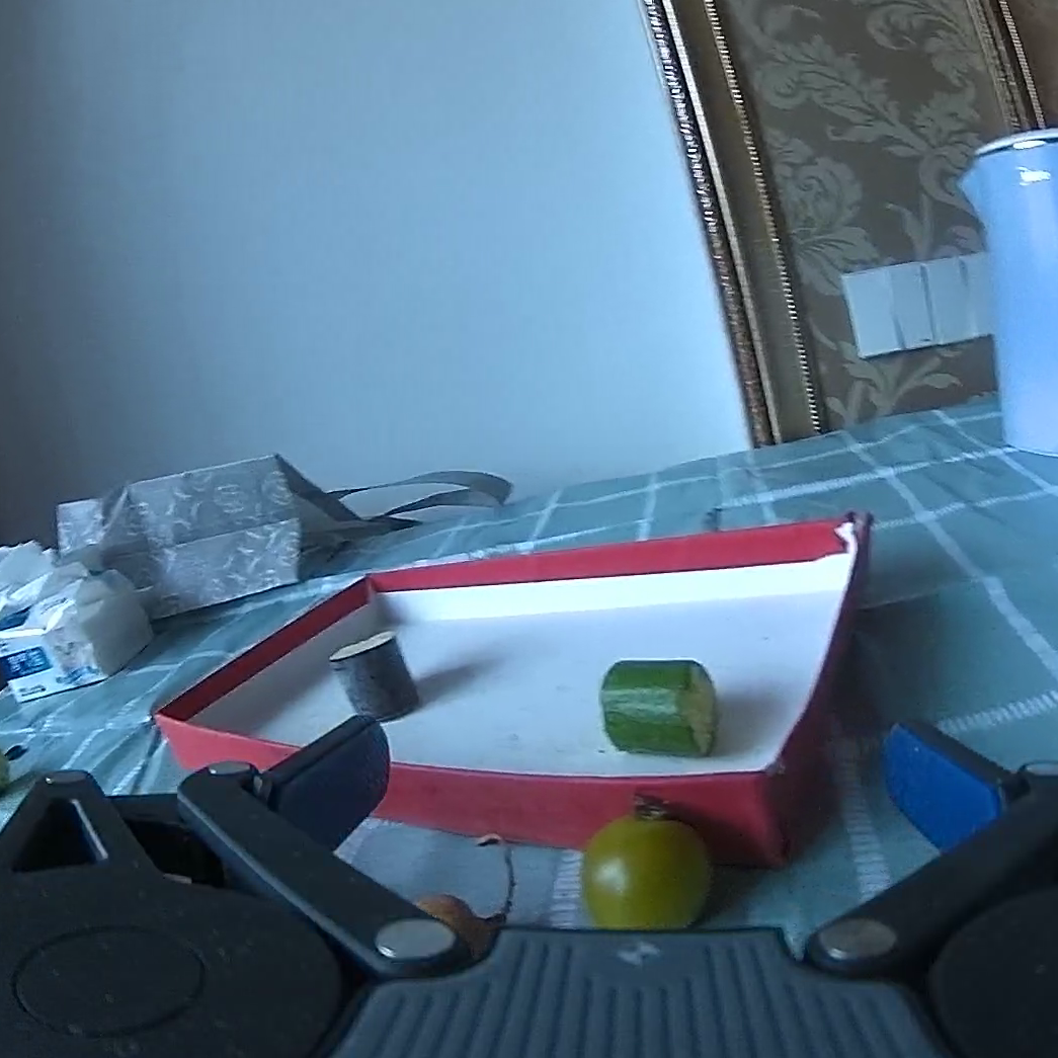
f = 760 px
**Question:** If the image were displayed upside down on a monitor, which of the green tomato at (643, 875) or the green cucumber chunk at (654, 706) would a viewer see further down the screen?
**Answer:** the green cucumber chunk

**Question:** If this photo were flipped upside down, would the green tomato at (643, 875) appear below the green cucumber chunk?
**Answer:** no

